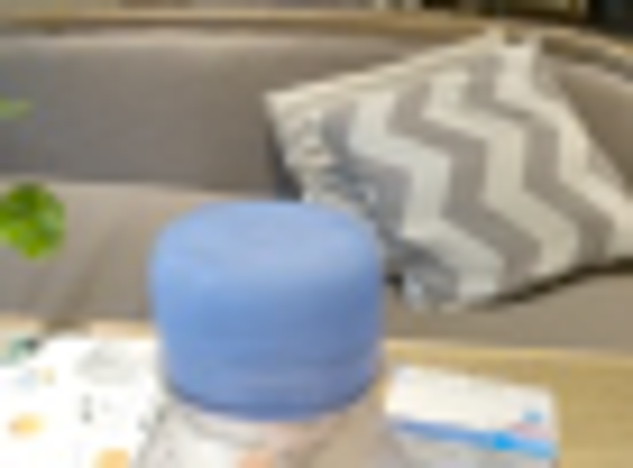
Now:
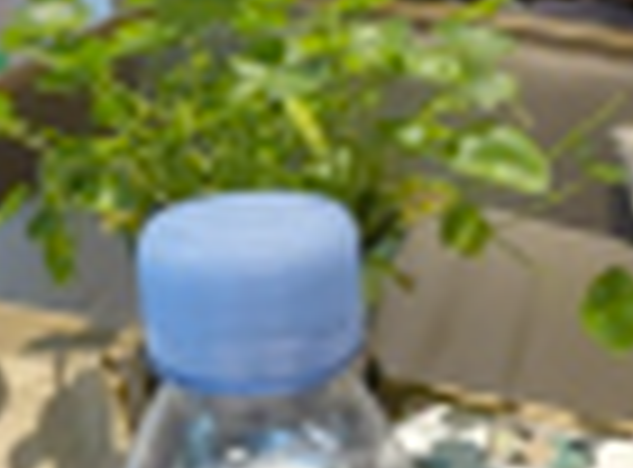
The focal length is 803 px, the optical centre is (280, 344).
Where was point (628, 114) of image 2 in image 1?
[279, 80]
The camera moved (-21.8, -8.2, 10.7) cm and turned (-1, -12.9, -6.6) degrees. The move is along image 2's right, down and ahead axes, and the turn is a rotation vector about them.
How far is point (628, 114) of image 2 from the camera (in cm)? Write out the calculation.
In image 1: (279, 80)
Lens distortion: too large to triangulate
Depth ≈ 119.7 cm
